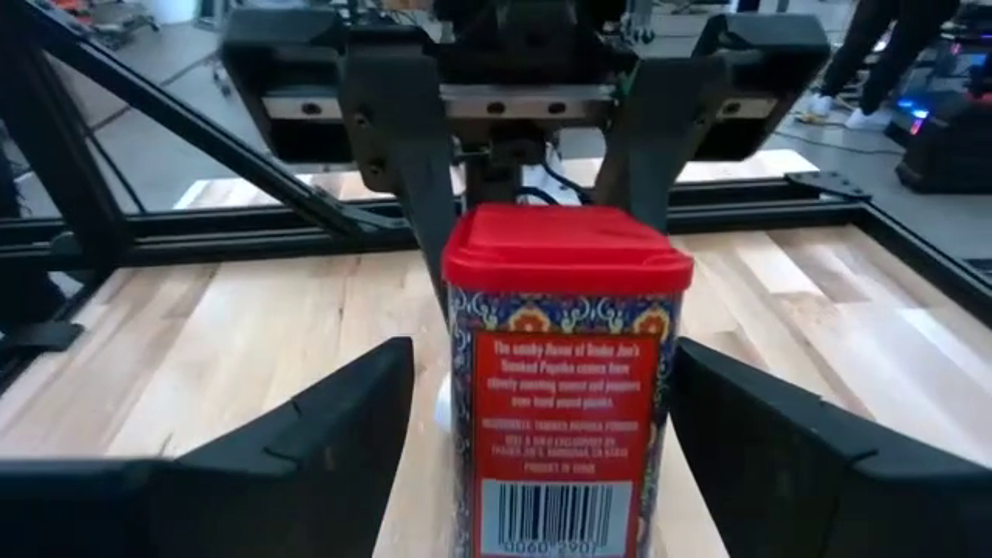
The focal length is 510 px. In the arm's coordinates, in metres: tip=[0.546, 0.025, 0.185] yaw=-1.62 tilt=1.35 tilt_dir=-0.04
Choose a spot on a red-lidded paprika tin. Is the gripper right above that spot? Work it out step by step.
Red-lidded paprika tin: at (566, 278)
Spot straight below the gripper: (542, 360)
Gap right in the picture ≈ 0.003 m
Gap up in the picture ≈ -0.006 m, ignoring height (the point only appears above the landing spot because of the viewpoint)
Picture right, in the arm's axes = (cos(yaw), sin(yaw)) = (cos(-1.62), sin(-1.62)) = (-0.049, -0.999)
Picture up, in the arm's axes = (-sin(yaw), cos(yaw)) = (0.999, -0.049)
Move = gap right · picture right + gap up · picture up = 0.003 · (-0.049, -0.999) + (-0.006) · (0.999, -0.049) = (-0.006, -0.003) m
Goal = tip + move = (0.546, 0.025) + (-0.006, -0.003) = (0.540, 0.022) m
Length of the move = √((-0.006)² + (-0.003)²) = 0.007 m
Lined up (within 0.02 m)? 0.007 < 0.02, so yes
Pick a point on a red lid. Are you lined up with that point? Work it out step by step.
Red lid: at (524, 248)
Spot straight below the gripper: (542, 360)
Gap right in the picture ≈ -0.004 m
Gap up in the picture ≈ -0.001 m
Picture right, in the arm's axes = (cos(yaw), sin(yaw)) = (cos(-1.62), sin(-1.62)) = (-0.049, -0.999)
Picture up, in the arm's axes = (-sin(yaw), cos(yaw)) = (0.999, -0.049)
Move = gap right · picture right + gap up · picture up = -0.004 · (-0.049, -0.999) + (-0.001) · (0.999, -0.049) = (-0.001, 0.004) m
Goal = tip + move = (0.546, 0.025) + (-0.001, 0.004) = (0.545, 0.029) m
Length of the move = √((-0.001)² + 0.004²) = 0.004 m
Lined up (within 0.02 m)? 0.004 < 0.02, so yes
